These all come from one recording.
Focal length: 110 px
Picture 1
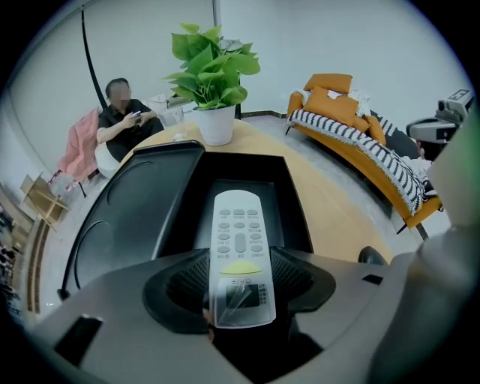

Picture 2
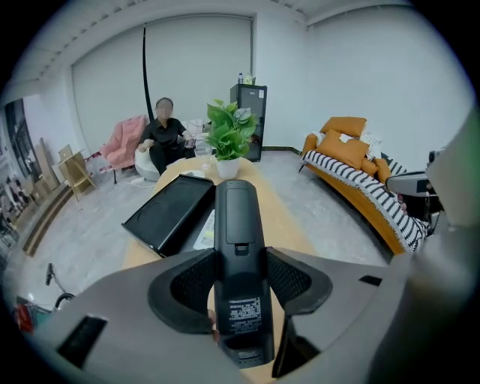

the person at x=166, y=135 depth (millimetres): 1031
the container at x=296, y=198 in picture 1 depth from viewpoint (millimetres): 116
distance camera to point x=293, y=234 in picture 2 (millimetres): 291
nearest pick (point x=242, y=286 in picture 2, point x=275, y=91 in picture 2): point x=242, y=286 in picture 2
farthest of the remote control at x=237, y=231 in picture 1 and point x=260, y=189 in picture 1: point x=260, y=189 in picture 1
